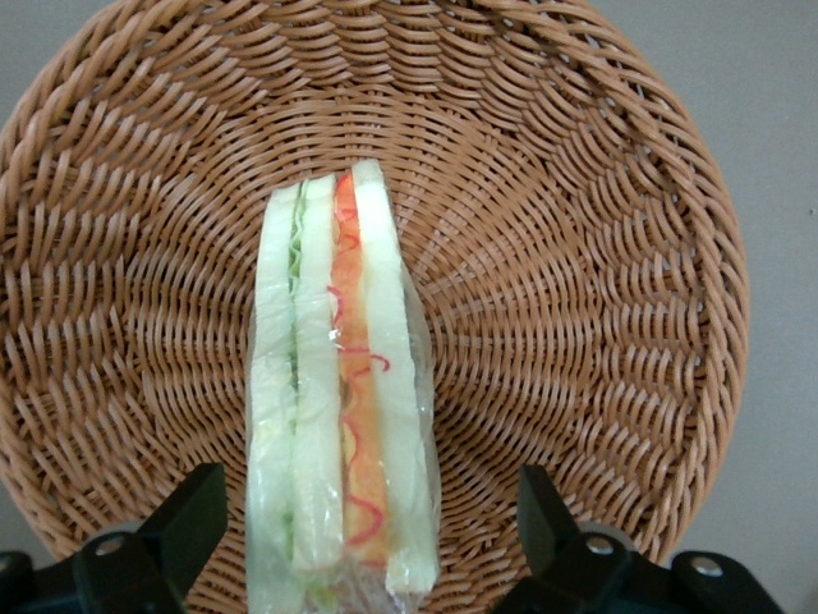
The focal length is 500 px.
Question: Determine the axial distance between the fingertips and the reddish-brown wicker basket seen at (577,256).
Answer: about 6.8 cm

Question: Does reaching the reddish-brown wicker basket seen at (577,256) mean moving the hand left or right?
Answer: right

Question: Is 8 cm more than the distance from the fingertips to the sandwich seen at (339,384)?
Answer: yep

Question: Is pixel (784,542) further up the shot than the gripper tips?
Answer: nope

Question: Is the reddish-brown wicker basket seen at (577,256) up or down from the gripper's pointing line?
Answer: up

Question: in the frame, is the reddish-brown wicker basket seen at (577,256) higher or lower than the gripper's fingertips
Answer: higher

